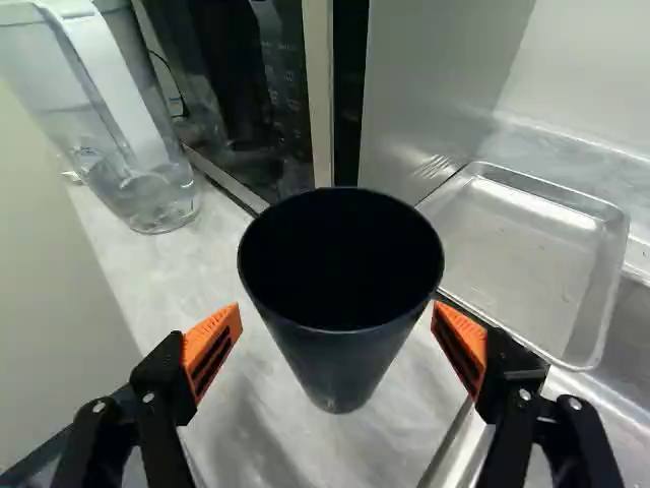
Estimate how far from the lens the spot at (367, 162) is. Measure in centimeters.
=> 20.5cm
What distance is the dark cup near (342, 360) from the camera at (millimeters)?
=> 98mm
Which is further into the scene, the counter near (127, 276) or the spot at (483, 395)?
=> the counter near (127, 276)
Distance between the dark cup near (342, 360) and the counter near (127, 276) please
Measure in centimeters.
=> 34.3cm
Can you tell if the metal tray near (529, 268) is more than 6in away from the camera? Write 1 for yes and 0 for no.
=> 1
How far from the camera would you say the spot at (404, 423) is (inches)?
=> 7.8in
